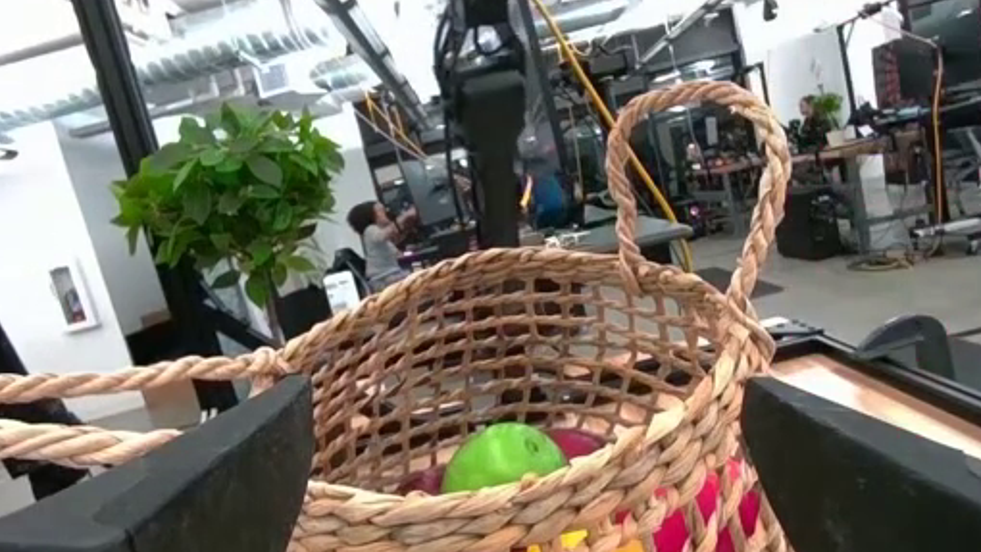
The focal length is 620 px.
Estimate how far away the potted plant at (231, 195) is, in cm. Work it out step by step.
Real span ≈ 17.9 cm
Opposite edges: (194, 266), (276, 111)
Span in the image = √((276 - 194)² + (266 - 111)²) = 175 px
Distance = focal length · real span / span in the image = 620 · 17.9 / 175 = 63.4 cm
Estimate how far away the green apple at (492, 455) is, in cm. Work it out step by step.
Real span ≈ 6.9 cm
Opposite edges: (447, 466), (552, 441)
Span in the image = √((552 - 447)² + (466 - 441)²) = 108 px
Distance = focal length · real span / span in the image = 620 · 6.9 / 108 = 39.6 cm
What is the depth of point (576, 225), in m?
1.512
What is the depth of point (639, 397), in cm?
46.7
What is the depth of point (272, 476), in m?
0.086
